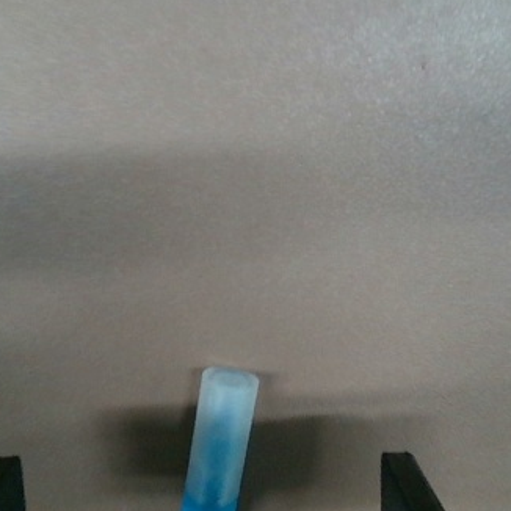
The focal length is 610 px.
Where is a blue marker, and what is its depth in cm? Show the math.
Position in the image: (228, 397)
Endpoints: (185, 491), (236, 499)
Apparent span = √((236 − 185)² + (499 − 491)²) = 52 px
Real span ≈ 1.4 cm
Distance from the camera = focal length × real span / apparent span = 610 × 1.4 / 52 = 16.4 cm
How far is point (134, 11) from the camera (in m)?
0.15
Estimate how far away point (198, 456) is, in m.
0.17
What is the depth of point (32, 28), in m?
0.15
